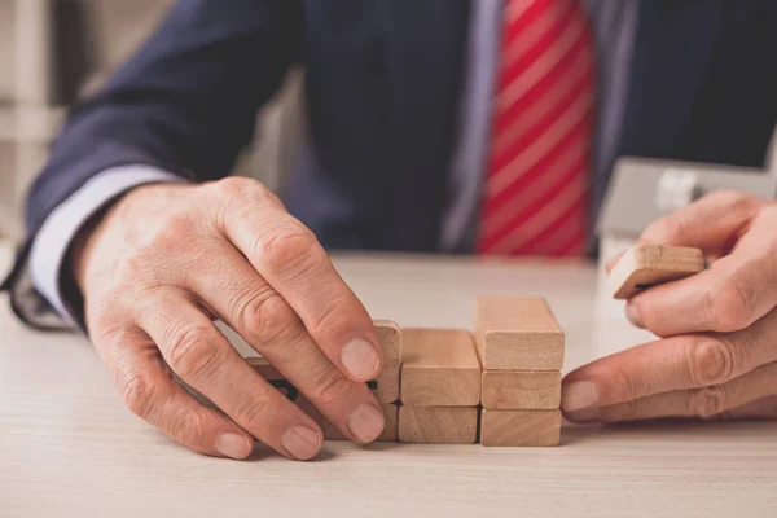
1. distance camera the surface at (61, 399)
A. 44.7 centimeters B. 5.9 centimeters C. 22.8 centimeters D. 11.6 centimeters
A. 44.7 centimeters
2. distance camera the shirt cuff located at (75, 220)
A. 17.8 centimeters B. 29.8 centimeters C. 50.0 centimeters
C. 50.0 centimeters
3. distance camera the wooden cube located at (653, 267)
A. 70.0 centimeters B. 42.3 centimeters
B. 42.3 centimeters
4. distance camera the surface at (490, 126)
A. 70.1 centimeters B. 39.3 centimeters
A. 70.1 centimeters
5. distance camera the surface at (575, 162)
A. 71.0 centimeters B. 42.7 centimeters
A. 71.0 centimeters
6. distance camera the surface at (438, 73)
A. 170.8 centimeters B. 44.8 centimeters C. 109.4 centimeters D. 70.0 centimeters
D. 70.0 centimeters
